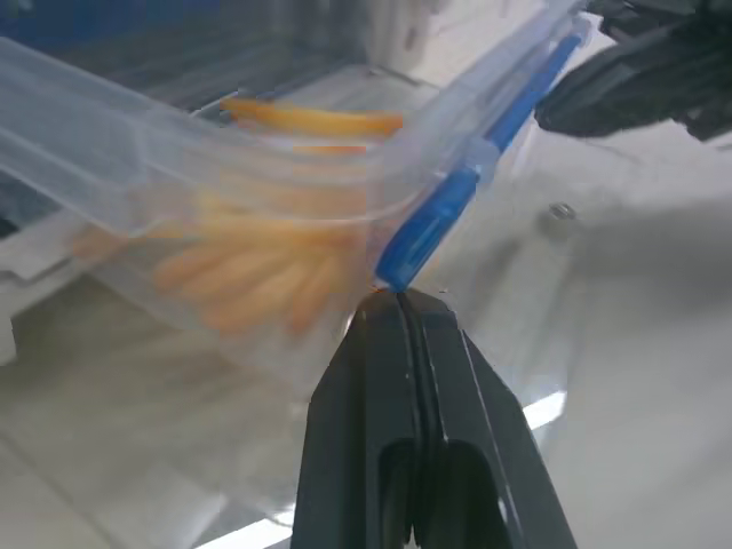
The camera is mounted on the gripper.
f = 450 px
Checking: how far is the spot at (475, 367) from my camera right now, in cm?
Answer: 6.7 centimeters
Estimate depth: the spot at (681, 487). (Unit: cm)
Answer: 15.0 centimeters
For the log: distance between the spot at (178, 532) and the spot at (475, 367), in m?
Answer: 0.108 meters
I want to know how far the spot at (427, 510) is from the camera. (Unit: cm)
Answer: 6.1 centimeters
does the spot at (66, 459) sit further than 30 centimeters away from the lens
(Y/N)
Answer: N
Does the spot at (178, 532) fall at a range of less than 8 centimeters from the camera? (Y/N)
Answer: N
